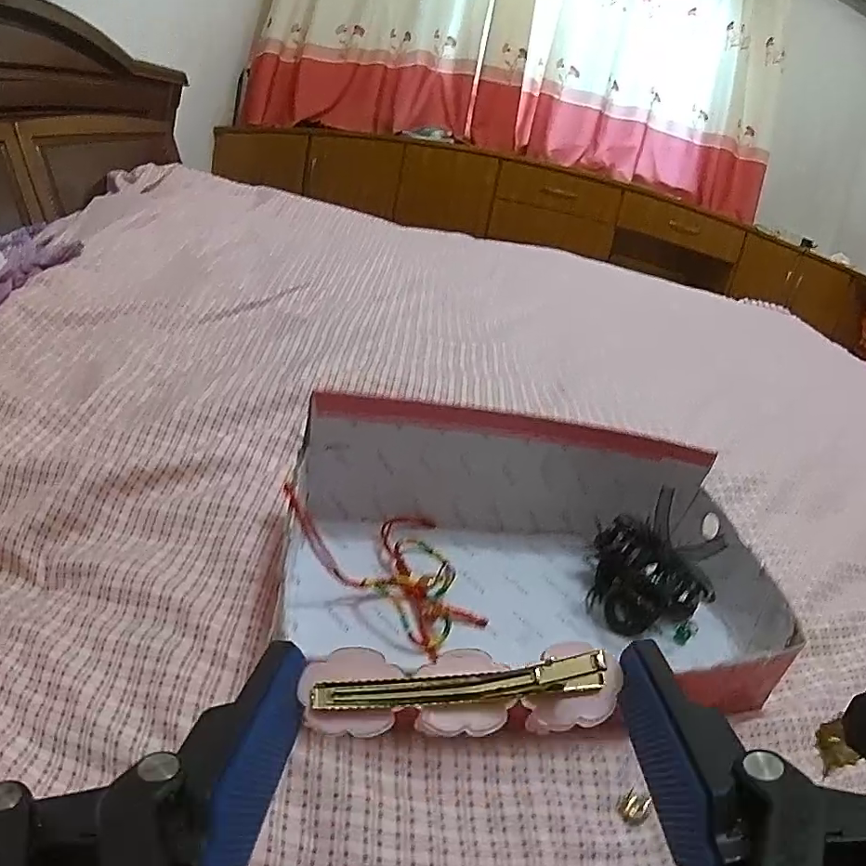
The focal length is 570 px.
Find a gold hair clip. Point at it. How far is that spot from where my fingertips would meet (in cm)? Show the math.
Where the fingertips would meet: at (452, 666), depth ~ 13.1 cm
Gold hair clip: at (556, 675), depth ~ 10.7 cm
Forward = object depth - fingertip depth = 10.7 - 13.1 = -2.4 cm
Right of the fingertips ~ 2.0 cm
Down from the fingertips ~ -0.4 cm
Distance = sqrt(forward**2 + right**2 + down**2) = sqrt((-2.4)**2 + 2.0**2 + (-0.4)**2) = 3.1 cm
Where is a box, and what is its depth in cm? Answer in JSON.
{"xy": [514, 492], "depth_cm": 36.3}
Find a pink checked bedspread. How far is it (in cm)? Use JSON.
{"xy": [45, 542], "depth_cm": 26.7}
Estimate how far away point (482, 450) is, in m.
0.34
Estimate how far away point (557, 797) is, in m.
0.22
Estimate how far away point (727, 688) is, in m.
0.26
